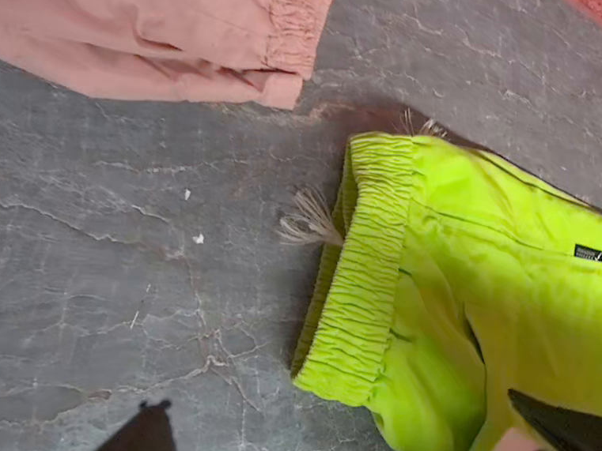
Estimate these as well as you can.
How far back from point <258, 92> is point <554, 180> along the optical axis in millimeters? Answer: 133
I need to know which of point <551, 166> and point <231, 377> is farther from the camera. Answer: point <551, 166>
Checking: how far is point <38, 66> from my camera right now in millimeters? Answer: 342
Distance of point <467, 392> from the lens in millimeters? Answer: 382
